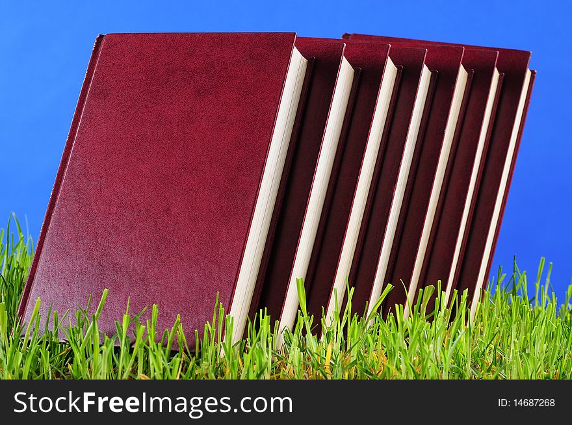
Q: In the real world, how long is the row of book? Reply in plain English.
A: Looks like 0.369 m.
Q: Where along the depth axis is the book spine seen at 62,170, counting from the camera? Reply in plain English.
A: About 0.762 m.
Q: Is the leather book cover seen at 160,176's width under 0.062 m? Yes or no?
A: no
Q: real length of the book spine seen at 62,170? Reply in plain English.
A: Probably 0.231 m.
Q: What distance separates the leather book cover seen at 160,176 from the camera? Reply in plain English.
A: Close to 0.730 m.
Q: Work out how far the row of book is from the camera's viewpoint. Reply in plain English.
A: 0.731 m from the camera.
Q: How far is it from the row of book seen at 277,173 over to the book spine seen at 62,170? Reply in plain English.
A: It's about 0.173 m.
